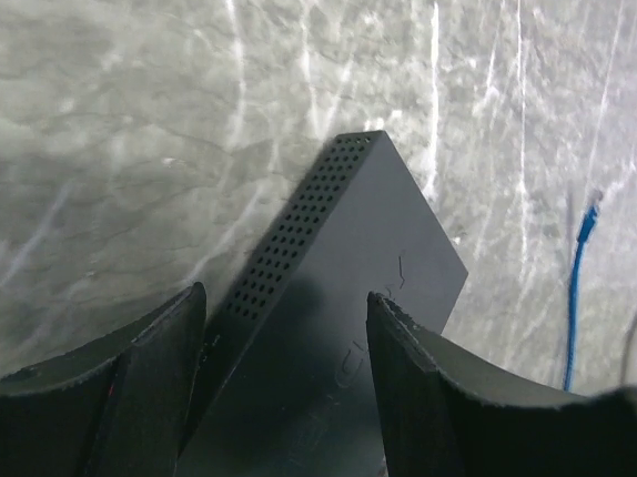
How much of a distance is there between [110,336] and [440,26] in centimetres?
22.6

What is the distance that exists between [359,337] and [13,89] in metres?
0.138

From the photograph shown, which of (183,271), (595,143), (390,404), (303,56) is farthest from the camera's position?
(595,143)

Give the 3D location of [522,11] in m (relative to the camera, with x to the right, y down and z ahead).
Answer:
(0.137, -0.152, 0.297)

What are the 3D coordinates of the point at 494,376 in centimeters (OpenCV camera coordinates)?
(3.2, 2.5, 7.9)

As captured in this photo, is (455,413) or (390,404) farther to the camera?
(390,404)

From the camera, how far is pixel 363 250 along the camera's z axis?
0.562 ft

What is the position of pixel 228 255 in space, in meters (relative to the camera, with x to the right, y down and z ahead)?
(-0.033, 0.006, 0.159)

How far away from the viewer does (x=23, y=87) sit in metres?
0.114

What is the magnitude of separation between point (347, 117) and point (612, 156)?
378mm

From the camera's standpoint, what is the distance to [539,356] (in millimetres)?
360

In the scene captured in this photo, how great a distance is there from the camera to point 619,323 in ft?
1.666

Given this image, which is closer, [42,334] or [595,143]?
[42,334]

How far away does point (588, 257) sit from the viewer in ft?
1.376

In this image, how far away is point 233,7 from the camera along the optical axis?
15.4cm

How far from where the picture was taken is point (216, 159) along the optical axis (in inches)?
6.05

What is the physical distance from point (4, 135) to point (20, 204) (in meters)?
0.018

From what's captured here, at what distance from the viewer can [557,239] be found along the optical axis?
0.365 metres

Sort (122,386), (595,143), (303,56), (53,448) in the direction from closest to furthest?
1. (53,448)
2. (122,386)
3. (303,56)
4. (595,143)

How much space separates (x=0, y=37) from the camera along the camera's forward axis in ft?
0.361

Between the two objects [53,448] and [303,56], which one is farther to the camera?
[303,56]

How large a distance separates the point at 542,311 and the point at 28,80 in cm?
36.8

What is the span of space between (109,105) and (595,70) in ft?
1.391
